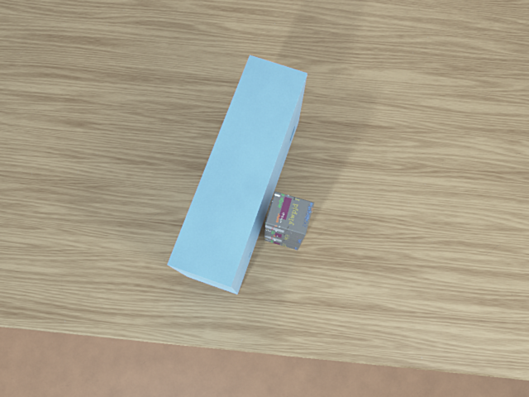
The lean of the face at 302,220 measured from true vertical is 90°.
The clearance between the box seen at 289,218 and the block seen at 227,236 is 0.7 cm.
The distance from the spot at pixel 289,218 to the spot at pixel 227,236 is 5.8 cm.
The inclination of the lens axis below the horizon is 76°.
